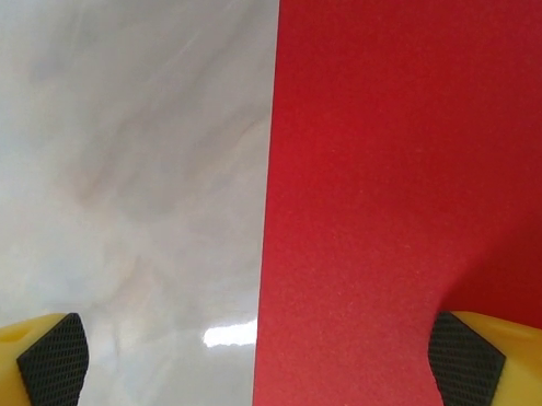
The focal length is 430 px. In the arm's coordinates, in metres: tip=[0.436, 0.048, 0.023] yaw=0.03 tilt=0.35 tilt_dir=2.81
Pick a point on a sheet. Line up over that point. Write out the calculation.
Sheet: at (434, 127)
Going straight down, the gripper lands at: (274, 302)
Error right in the picture ≈ 0.031 m
Error up in the picture ≈ 0.045 m
Picture right, in the arm's axes = (cos(yaw), sin(yaw)) = (cos(0.03), sin(0.03)) = (1.000, 0.030)
Picture up, in the arm's axes = (-sin(yaw), cos(yaw)) = (-0.030, 1.000)
Move = error right × picture right + error up × picture up = 0.031 × (1.000, 0.030) + 0.045 × (-0.030, 1.000) = (0.030, 0.046) m
Target = tip + move = (0.436, 0.048) + (0.030, 0.046) = (0.466, 0.094) m
Distance to move = √(0.030² + 0.046²) = 0.055 m
Already lined up (within 0.02 m)? 0.055 ≥ 0.02, so no
